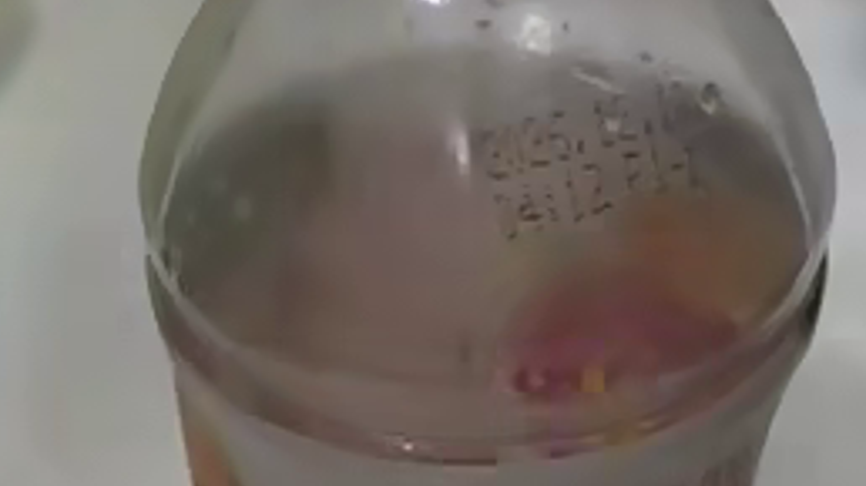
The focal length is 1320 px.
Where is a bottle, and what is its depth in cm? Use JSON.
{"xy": [478, 326], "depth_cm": 10.5}
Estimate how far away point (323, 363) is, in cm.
10.9
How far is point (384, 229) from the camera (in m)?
0.105
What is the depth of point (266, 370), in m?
0.111
